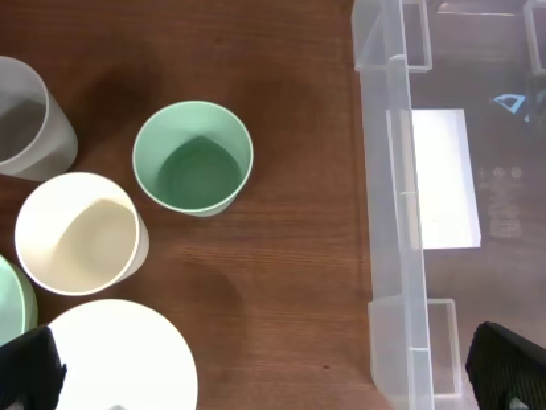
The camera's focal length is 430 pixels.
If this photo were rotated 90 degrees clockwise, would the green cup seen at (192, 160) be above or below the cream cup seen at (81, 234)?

below

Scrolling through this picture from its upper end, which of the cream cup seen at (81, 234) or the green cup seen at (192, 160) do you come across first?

the green cup

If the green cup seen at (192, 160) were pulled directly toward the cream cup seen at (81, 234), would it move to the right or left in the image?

left

